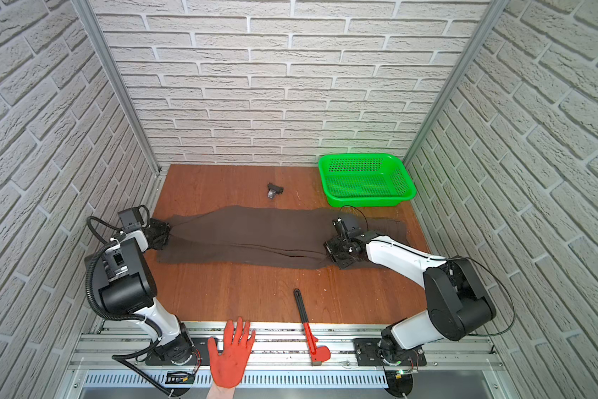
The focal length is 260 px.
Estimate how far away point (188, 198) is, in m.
1.129
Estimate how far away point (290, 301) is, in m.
0.854
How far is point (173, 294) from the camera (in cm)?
86.3
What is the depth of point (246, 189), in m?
1.168
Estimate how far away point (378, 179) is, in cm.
121.9
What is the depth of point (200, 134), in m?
1.138
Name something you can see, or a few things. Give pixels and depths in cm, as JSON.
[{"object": "green plastic basket", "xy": [377, 179], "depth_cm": 121.9}, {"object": "red black pipe wrench", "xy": [318, 354], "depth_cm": 74.3}, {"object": "red work glove", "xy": [232, 363], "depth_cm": 71.8}, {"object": "small black clamp part", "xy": [272, 190], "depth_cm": 113.9}]
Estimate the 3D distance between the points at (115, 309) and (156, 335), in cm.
17.7
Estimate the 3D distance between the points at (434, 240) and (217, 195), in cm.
92.6
